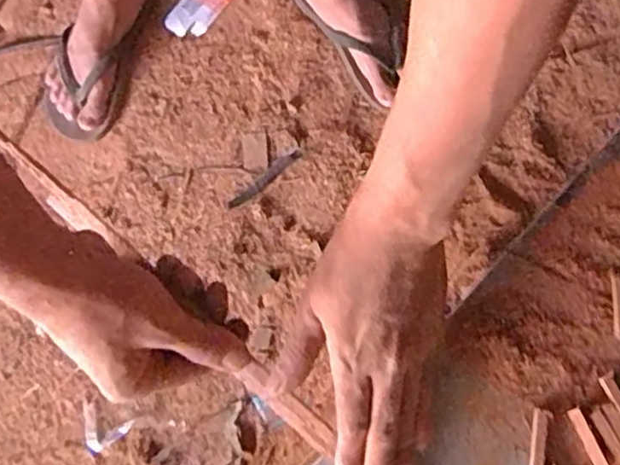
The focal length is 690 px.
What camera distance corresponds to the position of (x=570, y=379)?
0.444 m

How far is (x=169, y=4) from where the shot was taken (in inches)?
41.88

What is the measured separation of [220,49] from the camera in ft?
3.434

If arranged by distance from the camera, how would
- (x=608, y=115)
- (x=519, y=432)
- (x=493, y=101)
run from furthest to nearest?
1. (x=608, y=115)
2. (x=519, y=432)
3. (x=493, y=101)

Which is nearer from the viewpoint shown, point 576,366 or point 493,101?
point 493,101

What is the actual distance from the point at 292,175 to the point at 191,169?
0.489 feet

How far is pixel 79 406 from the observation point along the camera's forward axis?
1016 millimetres

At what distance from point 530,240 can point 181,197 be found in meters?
0.658

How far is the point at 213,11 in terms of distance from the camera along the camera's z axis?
1054mm

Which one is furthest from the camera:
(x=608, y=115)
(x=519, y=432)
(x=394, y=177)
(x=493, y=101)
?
(x=608, y=115)

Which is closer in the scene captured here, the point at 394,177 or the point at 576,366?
the point at 394,177

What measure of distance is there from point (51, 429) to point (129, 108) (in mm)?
464

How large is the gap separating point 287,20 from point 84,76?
30.7 cm

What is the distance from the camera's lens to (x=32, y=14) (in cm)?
109.3

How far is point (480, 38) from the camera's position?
299mm

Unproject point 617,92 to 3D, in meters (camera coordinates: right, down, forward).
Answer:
(0.462, -0.210, 0.978)

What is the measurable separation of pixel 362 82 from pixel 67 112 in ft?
1.418

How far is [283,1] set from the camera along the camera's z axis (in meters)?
1.047

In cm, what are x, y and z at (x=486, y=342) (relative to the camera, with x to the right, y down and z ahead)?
(11.6, 7.2, 44.8)

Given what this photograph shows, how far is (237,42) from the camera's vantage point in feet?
3.430

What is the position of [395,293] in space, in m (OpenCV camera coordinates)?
(0.051, 0.036, 0.405)

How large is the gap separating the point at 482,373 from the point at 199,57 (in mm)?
754

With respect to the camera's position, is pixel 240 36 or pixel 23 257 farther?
pixel 240 36
